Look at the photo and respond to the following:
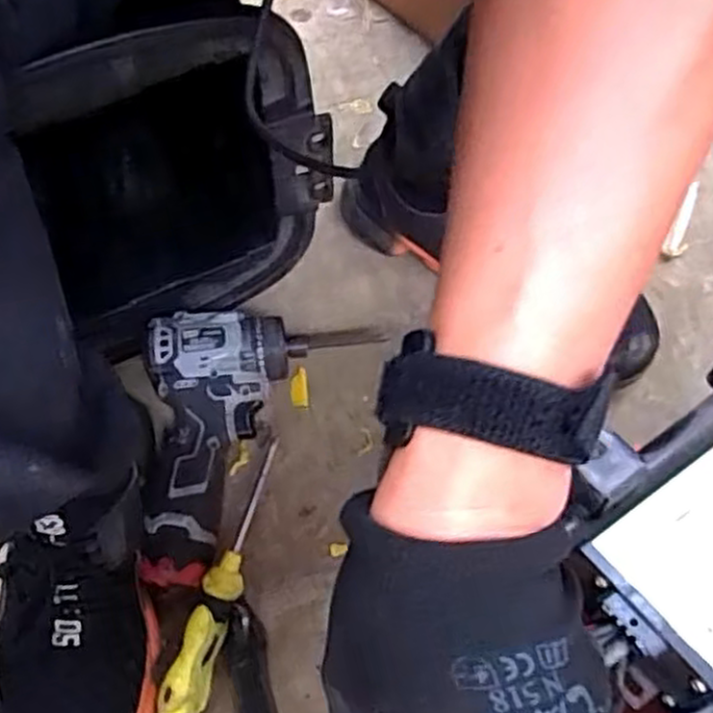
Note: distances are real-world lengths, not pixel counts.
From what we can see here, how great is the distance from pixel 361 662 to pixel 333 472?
1.116 ft

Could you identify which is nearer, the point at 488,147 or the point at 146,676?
the point at 488,147

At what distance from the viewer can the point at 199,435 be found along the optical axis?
521 mm

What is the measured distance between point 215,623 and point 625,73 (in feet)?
1.302

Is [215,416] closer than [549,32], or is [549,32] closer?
[549,32]

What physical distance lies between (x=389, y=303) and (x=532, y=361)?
1.336 feet

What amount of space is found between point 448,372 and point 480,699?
0.090 m

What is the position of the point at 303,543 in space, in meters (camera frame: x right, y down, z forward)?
(-0.039, 0.136, 0.533)

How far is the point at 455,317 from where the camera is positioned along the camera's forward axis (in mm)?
217

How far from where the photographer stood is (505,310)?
0.687ft

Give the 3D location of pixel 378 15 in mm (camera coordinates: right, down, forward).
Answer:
(18, -313, 746)

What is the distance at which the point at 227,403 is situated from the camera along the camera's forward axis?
535mm

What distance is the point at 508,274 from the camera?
21.0 centimetres

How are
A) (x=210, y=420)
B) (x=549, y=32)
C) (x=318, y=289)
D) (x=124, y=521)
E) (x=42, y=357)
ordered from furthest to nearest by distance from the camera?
(x=318, y=289) > (x=210, y=420) > (x=124, y=521) > (x=42, y=357) > (x=549, y=32)

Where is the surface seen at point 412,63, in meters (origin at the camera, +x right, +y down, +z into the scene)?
(0.048, -0.264, 0.729)

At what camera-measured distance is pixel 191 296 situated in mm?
584

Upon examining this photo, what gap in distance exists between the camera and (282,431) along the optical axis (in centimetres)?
56.9

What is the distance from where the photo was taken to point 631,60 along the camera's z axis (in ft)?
0.650

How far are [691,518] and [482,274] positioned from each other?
0.169 m

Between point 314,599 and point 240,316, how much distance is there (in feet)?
0.687

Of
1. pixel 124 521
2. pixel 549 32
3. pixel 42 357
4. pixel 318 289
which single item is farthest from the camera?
pixel 318 289

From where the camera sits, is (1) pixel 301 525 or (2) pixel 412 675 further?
(1) pixel 301 525

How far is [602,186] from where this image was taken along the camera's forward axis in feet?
0.671
